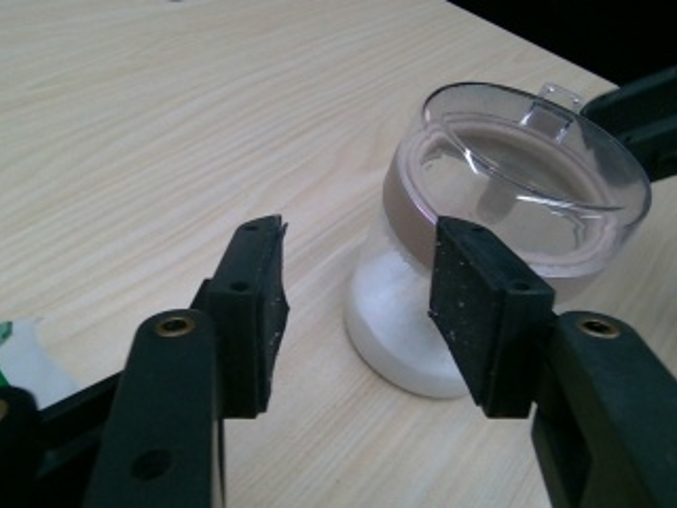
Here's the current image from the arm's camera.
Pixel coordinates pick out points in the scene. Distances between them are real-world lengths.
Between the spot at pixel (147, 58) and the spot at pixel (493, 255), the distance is 329 mm.
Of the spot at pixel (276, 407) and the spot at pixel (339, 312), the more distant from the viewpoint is the spot at pixel (339, 312).
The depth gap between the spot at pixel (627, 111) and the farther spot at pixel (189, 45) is 147 mm.
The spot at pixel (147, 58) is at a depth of 331 mm.
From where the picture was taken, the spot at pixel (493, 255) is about 89 mm away.
